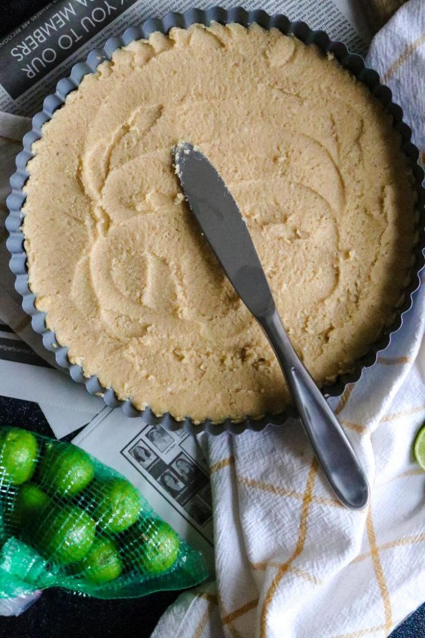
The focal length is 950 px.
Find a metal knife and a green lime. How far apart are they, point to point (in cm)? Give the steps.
Metal knife: at (267, 316), depth: about 55.7 cm
Green lime: at (65, 534), depth: about 56.8 cm
Gap across the image: about 17.8 cm
Depth gap = 56.8 - 55.7 = 1.1 cm
Distance = sqrt(gap across the image^2 + depth gap^2) = sqrt(17.8^2 + 1.1^2) = 17.8 cm
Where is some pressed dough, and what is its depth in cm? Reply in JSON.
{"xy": [157, 247], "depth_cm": 57.2}
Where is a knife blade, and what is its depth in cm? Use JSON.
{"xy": [223, 228], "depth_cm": 56.4}
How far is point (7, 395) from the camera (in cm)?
61.5
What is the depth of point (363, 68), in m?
0.576
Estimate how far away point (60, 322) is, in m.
0.575
